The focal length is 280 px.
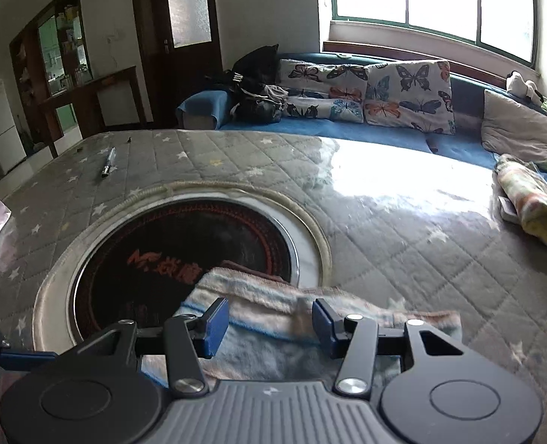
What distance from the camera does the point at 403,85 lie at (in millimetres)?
1455

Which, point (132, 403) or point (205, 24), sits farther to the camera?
point (205, 24)

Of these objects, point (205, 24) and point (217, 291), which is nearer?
point (217, 291)

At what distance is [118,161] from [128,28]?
2544mm

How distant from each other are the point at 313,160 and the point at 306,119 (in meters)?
1.25

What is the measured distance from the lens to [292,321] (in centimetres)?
16.5

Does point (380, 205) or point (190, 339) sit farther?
point (380, 205)

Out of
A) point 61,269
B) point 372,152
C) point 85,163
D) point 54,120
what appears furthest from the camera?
point 54,120

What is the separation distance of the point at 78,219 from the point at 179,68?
2.54 m

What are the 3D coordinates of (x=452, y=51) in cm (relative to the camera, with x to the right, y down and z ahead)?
(157.7, -153.0, 173.1)

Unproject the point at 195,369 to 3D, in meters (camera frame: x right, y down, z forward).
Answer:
(-0.019, 0.036, 0.060)

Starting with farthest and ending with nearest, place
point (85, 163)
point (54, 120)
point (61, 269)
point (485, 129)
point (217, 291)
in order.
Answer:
point (54, 120) > point (485, 129) > point (85, 163) > point (61, 269) > point (217, 291)

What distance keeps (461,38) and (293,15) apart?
161.0 centimetres

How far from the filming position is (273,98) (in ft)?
4.88

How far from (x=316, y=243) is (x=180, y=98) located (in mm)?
2704

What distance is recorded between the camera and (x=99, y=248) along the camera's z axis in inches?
11.42

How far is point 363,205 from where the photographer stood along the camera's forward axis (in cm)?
31.9

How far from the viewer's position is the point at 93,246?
0.29 meters

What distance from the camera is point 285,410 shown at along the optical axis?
0.157ft

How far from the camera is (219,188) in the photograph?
14.55 inches

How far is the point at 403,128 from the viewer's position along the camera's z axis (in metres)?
1.47

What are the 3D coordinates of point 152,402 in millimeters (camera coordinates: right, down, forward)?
(-26, 38, 46)

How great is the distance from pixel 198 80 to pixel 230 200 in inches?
95.20
